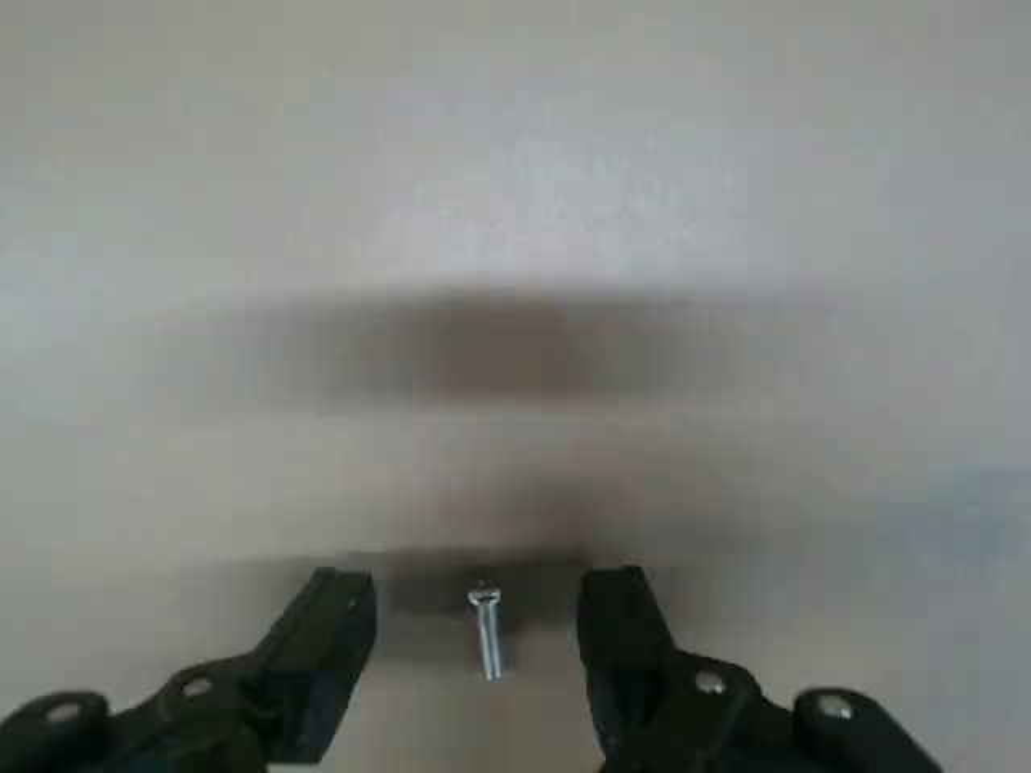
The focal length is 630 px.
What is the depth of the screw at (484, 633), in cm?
18.0
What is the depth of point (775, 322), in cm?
15.8
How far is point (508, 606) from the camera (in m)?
0.17
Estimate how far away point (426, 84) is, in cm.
15.2
